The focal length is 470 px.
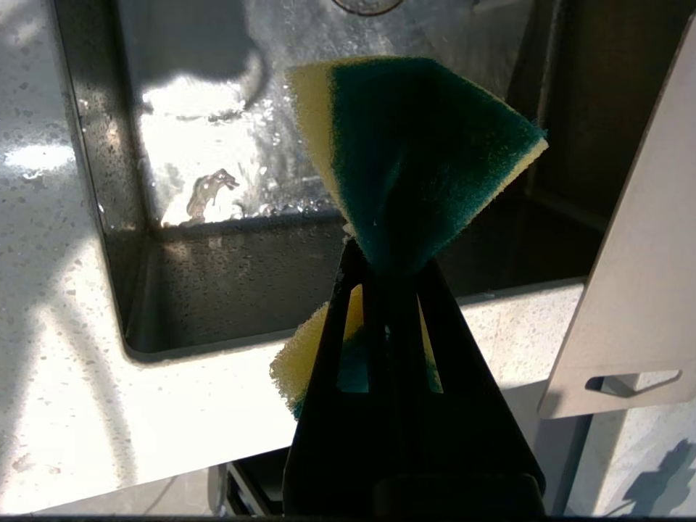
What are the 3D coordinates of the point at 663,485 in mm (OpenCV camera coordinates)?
(431, 308, 637)

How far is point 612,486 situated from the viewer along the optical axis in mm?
598

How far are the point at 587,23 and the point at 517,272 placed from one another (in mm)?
309

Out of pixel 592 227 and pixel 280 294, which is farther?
pixel 592 227

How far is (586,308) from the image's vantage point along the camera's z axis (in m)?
0.425

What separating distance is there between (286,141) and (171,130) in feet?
0.379

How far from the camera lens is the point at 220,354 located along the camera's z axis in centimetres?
32.1

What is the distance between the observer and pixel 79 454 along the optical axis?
1.009 ft

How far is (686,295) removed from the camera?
46.4cm

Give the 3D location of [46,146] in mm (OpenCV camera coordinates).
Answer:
(-156, -59, 239)

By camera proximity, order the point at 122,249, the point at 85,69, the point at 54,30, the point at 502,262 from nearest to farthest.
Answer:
the point at 54,30, the point at 85,69, the point at 122,249, the point at 502,262

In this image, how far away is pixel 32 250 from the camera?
0.832 ft

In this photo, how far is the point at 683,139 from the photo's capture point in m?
0.378

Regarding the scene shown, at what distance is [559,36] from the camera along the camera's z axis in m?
0.564

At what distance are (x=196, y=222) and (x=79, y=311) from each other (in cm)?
22.7

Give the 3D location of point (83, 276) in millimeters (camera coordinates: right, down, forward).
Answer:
(-155, 9, 269)

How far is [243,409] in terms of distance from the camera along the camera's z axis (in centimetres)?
34.3

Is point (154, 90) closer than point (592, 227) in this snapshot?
Yes

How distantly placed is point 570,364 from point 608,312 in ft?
0.198

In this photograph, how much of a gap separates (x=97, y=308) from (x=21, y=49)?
0.142 meters

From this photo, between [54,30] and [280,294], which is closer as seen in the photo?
[54,30]

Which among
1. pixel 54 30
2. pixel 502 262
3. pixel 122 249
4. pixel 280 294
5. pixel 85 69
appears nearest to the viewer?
pixel 54 30

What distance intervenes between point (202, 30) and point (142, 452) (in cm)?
36.6
